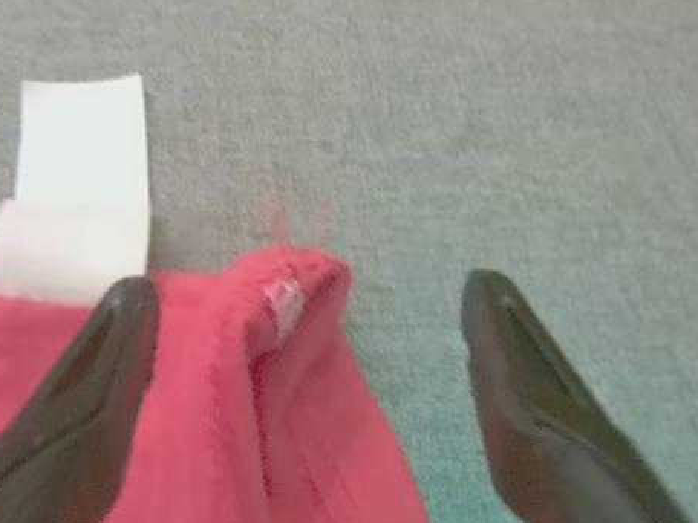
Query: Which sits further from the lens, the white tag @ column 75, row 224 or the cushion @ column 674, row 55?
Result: the cushion
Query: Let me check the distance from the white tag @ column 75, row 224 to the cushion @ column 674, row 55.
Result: approximately 15.2 centimeters
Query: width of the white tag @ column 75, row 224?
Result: approximately 2.5 centimeters
